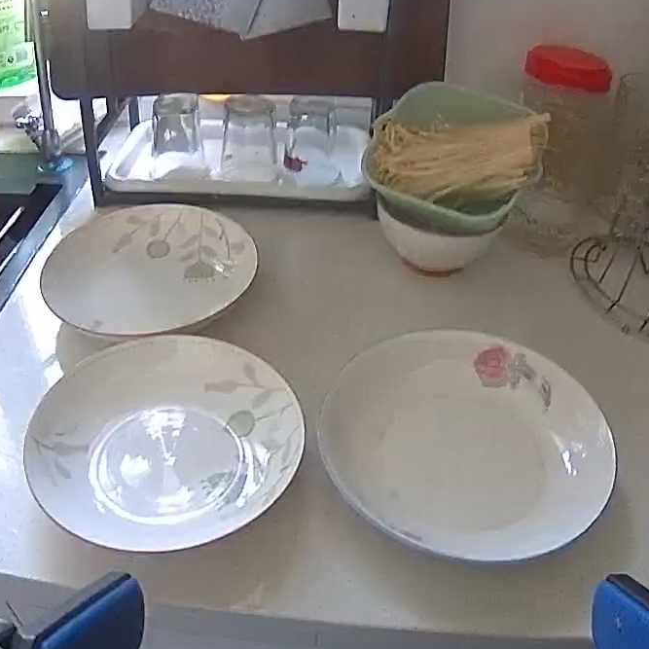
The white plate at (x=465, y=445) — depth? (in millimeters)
~513 mm
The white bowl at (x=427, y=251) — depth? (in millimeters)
~609 mm
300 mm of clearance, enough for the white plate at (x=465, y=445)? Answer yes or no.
yes
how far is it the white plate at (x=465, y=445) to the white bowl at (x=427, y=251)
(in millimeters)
~188 mm
